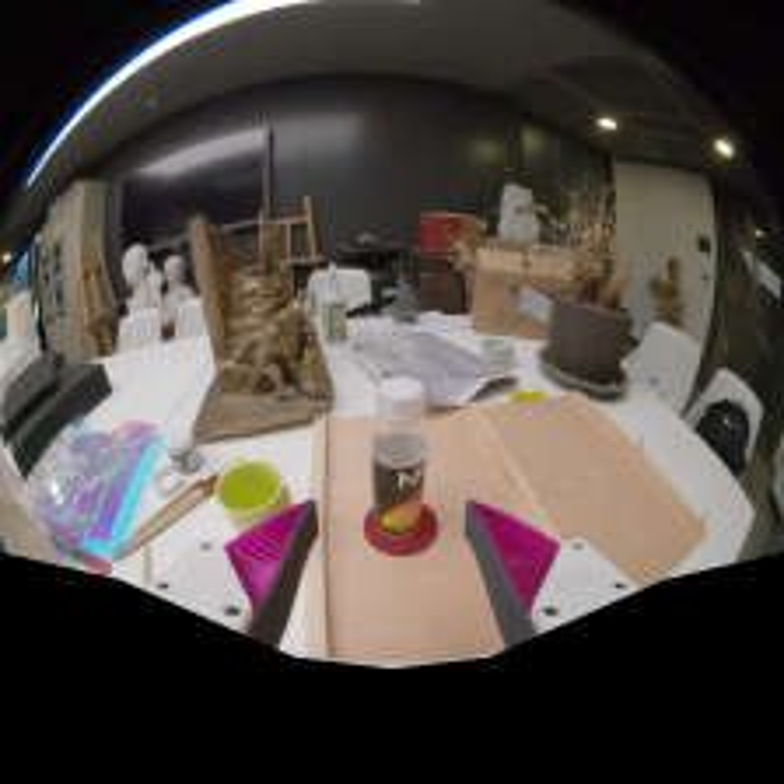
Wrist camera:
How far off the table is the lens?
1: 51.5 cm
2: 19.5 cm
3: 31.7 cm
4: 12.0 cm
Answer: 3: 31.7 cm
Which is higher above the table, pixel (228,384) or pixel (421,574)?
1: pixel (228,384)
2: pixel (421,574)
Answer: 1: pixel (228,384)
